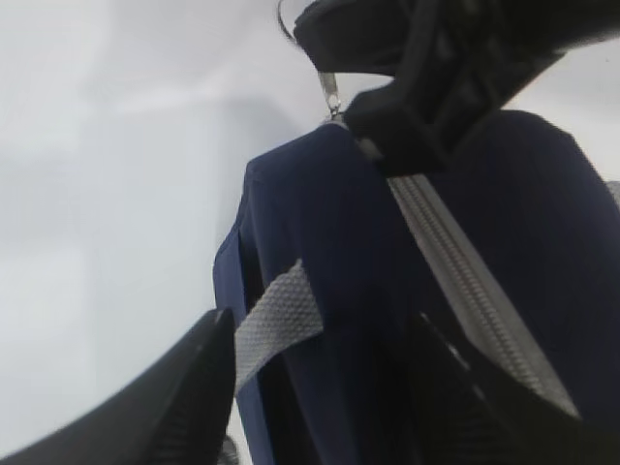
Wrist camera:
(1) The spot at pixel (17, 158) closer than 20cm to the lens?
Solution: No
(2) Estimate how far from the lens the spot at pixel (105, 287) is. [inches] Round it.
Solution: 14in
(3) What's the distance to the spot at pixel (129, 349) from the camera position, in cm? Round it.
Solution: 35cm
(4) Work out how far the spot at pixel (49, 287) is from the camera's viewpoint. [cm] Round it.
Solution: 36cm
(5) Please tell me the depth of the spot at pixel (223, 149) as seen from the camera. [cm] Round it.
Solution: 36cm
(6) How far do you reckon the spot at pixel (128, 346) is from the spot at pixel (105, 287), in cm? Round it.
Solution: 5cm
